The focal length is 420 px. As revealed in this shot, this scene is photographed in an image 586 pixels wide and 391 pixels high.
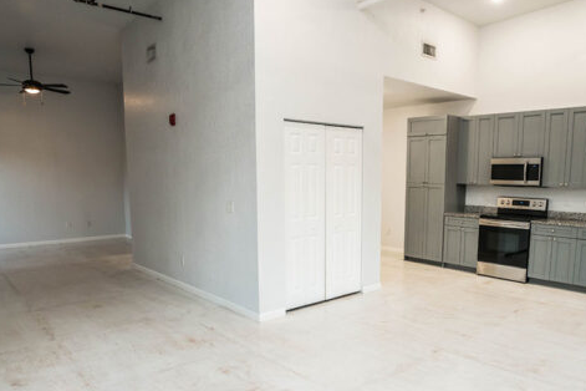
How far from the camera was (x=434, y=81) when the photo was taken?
6.26 meters

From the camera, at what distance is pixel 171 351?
3711mm

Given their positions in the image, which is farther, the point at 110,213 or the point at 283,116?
the point at 110,213

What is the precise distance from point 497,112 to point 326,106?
11.2 feet

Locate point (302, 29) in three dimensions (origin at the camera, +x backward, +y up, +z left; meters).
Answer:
(-4.70, 1.73, -0.13)

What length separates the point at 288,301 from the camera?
4.65 m

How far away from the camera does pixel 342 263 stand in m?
5.14

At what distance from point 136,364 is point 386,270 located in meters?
4.15

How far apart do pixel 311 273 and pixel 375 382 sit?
197 cm

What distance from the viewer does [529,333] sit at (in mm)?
3814

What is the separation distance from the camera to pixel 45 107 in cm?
1015

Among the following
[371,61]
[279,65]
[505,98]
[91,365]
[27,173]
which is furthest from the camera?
[27,173]

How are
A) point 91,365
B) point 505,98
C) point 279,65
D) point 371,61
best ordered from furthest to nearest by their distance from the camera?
point 505,98
point 371,61
point 279,65
point 91,365

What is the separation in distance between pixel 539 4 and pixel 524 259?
12.0ft

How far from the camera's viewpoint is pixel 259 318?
4.38 meters

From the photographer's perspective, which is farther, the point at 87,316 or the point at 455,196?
the point at 455,196

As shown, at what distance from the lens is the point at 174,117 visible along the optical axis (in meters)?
5.80

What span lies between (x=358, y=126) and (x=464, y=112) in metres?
2.93

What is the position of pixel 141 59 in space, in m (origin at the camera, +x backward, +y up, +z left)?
(-6.68, 1.94, 2.16)

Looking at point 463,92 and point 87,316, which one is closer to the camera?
point 87,316

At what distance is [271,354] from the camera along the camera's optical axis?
3.56m

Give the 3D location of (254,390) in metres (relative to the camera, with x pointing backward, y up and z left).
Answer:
(-2.95, -1.40, 0.27)

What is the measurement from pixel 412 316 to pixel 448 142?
327 centimetres
